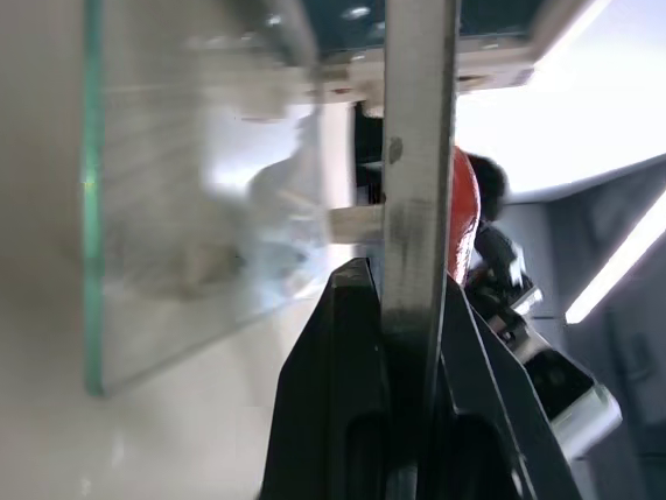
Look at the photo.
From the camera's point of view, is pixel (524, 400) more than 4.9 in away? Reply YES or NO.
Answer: NO
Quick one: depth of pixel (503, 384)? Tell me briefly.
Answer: That's 2.5 in.
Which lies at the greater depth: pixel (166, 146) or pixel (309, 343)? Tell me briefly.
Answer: Pixel (166, 146) is deeper.
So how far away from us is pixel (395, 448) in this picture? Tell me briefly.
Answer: Pixel (395, 448) sits about 2.4 in away.
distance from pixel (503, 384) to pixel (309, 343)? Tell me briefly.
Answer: Roughly 1.1 in.
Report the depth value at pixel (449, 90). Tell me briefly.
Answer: Estimated at 2.2 in.
